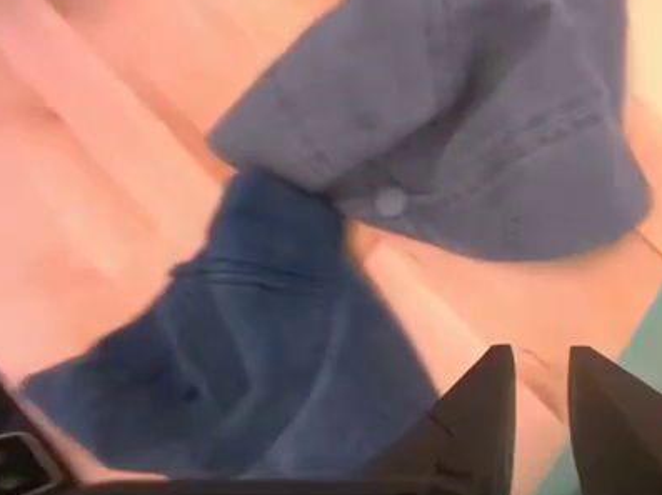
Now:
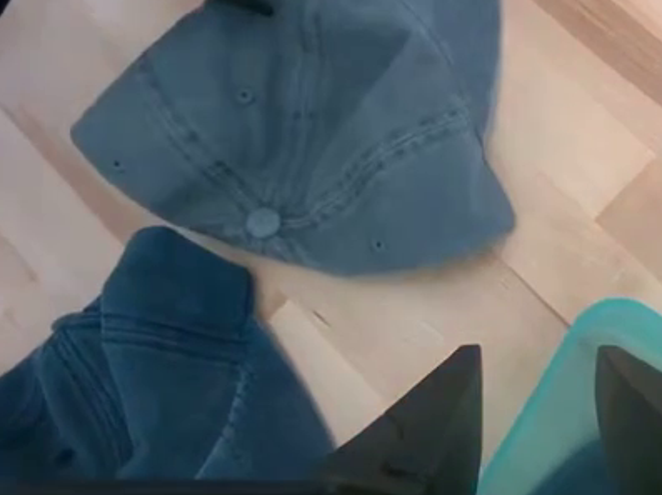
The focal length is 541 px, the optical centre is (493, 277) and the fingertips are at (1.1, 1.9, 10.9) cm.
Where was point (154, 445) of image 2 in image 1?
[267, 378]
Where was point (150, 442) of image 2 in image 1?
[264, 375]
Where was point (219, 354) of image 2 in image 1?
[314, 291]
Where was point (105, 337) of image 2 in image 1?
[212, 280]
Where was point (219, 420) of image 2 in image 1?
[321, 355]
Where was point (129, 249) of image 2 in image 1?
[226, 192]
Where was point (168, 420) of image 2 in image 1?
[277, 354]
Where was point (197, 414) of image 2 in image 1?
[302, 349]
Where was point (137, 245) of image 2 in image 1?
[235, 190]
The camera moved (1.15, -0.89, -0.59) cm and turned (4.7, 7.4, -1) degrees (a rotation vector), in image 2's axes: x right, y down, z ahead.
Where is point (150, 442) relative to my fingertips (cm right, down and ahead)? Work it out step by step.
Match in image 1: (264, 375)
Lens distortion: small, but the shift is too small to rely on once the turn is undone
Depth: about 22.6 cm
Right of the camera: about -14.5 cm
Down from the camera: about 7.0 cm
From the fingertips = (right, down, depth) - fingertips = (-14.5, 7.0, 22.6) - (1.1, 1.9, 10.9) = (-15.6, 5.1, 11.7) cm
Between the fingers? no
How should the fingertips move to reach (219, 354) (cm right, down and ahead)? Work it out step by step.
Match in image 1: (314, 291)
Lens distortion: small, but the shift is too small to rely on once the turn is undone
Depth: about 25.4 cm
Right of the camera = (x - centre x) * depth / focal length = (219 - 493) * 25.4 / 541 = -12.9 cm
Down from the camera = (y - centre y) * depth / focal length = (354 - 277) * 25.4 / 541 = 3.6 cm
From the fingertips = (right, down, depth) - fingertips = (-12.9, 3.6, 25.4) - (1.1, 1.9, 10.9) = (-14.0, 1.7, 14.5) cm
Between the fingers? no
